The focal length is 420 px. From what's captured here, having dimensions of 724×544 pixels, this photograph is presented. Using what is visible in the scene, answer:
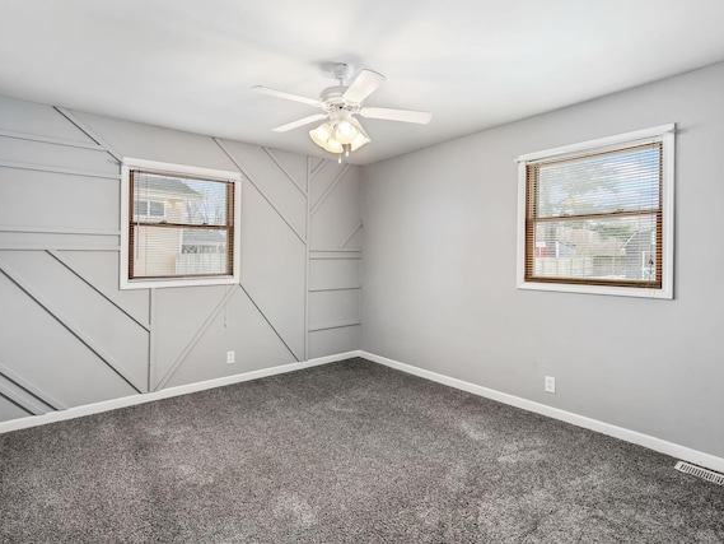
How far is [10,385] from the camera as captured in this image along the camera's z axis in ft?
10.2

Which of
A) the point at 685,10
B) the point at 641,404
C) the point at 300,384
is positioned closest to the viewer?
the point at 685,10

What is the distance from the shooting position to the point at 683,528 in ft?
6.76

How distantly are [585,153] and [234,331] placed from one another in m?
3.57

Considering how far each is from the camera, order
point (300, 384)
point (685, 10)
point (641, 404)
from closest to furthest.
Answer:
point (685, 10), point (641, 404), point (300, 384)

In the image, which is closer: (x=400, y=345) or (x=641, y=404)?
(x=641, y=404)

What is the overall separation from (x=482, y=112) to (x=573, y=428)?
2594 millimetres

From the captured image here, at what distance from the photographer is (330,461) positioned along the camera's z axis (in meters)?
2.71

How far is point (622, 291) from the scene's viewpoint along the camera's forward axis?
9.87 feet

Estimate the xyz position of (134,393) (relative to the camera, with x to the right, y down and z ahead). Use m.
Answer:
(-2.04, 1.08, 3.71)

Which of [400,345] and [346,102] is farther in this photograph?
[400,345]

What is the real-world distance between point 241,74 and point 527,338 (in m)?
3.04

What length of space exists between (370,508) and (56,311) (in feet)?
9.41

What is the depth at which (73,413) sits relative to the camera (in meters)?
3.38

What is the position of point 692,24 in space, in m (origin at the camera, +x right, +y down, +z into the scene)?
(1.70, -1.27, 2.16)

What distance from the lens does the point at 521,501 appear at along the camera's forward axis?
2.28 metres

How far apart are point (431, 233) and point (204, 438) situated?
2853mm

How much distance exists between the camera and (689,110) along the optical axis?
8.86 ft

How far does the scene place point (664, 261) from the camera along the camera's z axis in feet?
9.20

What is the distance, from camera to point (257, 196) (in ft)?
14.5

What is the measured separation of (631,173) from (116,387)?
4455 millimetres

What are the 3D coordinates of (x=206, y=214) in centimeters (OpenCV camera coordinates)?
(-154, -57, 412)

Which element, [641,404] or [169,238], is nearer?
[641,404]
